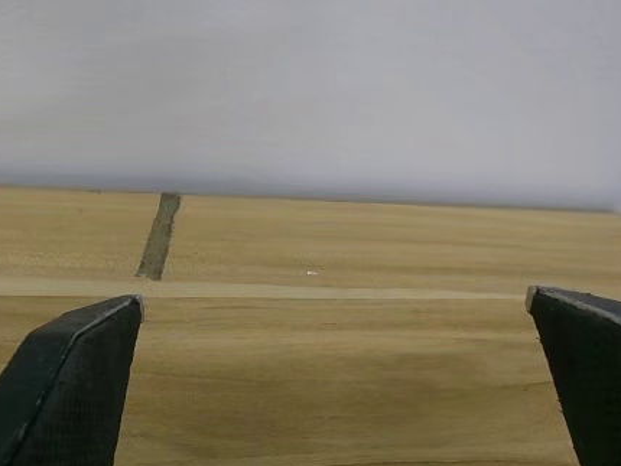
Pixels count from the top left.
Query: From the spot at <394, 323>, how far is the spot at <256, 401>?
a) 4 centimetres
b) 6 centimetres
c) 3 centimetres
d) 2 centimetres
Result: b) 6 centimetres
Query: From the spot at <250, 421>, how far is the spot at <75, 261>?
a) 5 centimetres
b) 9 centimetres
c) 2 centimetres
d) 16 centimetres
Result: b) 9 centimetres
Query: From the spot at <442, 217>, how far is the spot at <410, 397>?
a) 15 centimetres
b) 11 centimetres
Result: b) 11 centimetres
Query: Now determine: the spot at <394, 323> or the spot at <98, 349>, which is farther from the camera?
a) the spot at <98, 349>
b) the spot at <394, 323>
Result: b) the spot at <394, 323>
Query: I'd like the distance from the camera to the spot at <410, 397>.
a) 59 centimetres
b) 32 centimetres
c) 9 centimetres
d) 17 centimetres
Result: d) 17 centimetres
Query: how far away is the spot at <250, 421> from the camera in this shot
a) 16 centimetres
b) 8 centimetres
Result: a) 16 centimetres
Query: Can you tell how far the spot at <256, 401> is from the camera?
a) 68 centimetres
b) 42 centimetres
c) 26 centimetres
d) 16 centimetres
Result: d) 16 centimetres
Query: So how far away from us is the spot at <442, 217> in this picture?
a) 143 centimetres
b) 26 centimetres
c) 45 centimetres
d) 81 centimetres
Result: b) 26 centimetres
